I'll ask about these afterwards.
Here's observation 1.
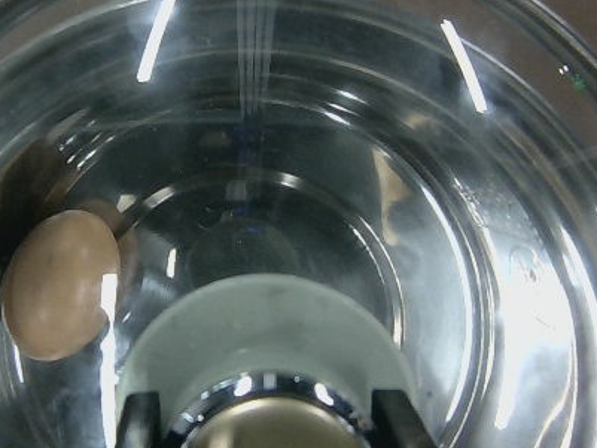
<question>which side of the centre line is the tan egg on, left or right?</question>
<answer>left</answer>
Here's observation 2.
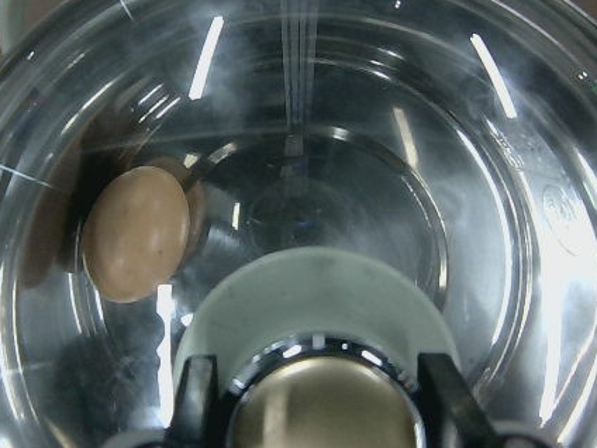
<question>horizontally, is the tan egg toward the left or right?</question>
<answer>left</answer>
